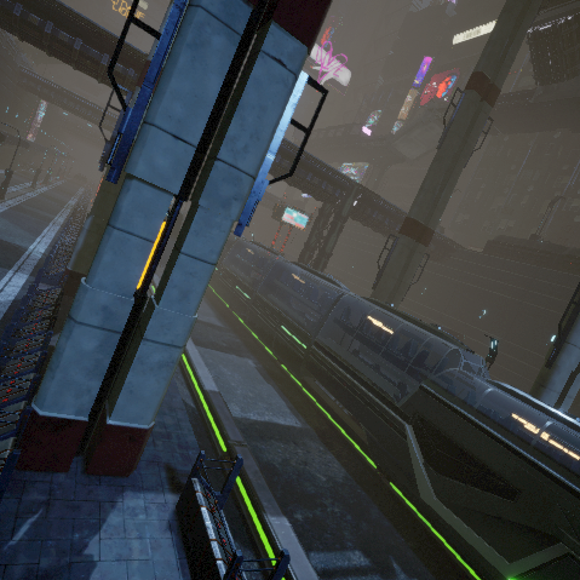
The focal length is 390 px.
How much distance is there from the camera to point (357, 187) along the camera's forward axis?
29.4 m

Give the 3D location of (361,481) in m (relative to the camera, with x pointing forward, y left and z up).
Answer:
(14.33, -2.62, -7.01)

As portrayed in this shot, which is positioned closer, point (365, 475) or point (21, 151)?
point (365, 475)

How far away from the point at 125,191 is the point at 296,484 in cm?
1018

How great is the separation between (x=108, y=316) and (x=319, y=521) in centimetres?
845

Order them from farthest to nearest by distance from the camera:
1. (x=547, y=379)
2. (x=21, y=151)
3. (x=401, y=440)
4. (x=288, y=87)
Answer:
(x=21, y=151), (x=547, y=379), (x=401, y=440), (x=288, y=87)

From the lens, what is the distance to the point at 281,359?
21.4m

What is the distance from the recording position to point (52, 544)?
19.8 feet

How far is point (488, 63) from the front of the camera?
71.9 ft

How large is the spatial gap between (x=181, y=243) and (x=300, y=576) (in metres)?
7.11

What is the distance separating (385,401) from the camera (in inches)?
561

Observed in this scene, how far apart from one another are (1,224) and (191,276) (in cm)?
2274

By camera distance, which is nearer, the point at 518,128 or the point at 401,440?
the point at 401,440

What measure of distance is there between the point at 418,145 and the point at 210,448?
4863 cm

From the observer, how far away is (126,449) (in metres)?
7.71

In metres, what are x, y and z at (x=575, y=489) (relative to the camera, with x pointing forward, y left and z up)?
(8.95, -6.55, -4.57)

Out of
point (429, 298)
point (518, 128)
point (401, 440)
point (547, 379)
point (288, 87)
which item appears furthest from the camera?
point (518, 128)

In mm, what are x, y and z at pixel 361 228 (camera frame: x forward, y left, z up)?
(48268, -8902, 7768)

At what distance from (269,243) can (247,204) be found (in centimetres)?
6192

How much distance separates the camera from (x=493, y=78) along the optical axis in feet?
74.2

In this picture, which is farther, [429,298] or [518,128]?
[518,128]

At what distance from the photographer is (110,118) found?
4646cm

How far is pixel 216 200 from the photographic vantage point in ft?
23.4
